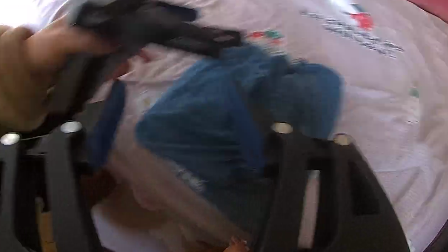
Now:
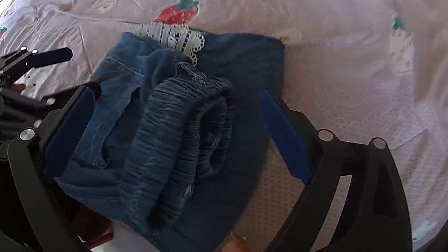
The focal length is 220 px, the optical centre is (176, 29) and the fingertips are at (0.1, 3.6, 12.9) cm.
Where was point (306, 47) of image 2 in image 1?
[352, 91]
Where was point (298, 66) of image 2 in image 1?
[346, 103]
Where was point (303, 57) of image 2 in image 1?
[349, 98]
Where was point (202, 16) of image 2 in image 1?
[285, 47]
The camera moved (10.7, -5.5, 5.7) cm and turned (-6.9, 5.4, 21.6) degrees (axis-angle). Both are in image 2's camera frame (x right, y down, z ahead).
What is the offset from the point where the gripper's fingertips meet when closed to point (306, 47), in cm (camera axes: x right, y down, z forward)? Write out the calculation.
Match in image 1: (352, 91)
Lens distortion: too large to triangulate
Depth ≈ 20.6 cm
Right of the camera ≈ 14.0 cm
Down from the camera ≈ 1.8 cm
From the fingertips = (right, down, depth) - fingertips = (14.0, 1.8, 20.6) - (0.1, 3.6, 12.9) = (13.9, -1.8, 7.7) cm
Is that point where the fingertips would close? no
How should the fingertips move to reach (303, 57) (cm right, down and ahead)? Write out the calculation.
Match in image 1: (349, 98)
Lens distortion: too large to triangulate
Depth ≈ 19.8 cm
Right of the camera ≈ 13.1 cm
Down from the camera ≈ 2.8 cm
From the fingertips = (right, down, depth) - fingertips = (13.1, 2.8, 19.8) - (0.1, 3.6, 12.9) = (13.0, -0.8, 6.9) cm
Is that point where the fingertips would close? no
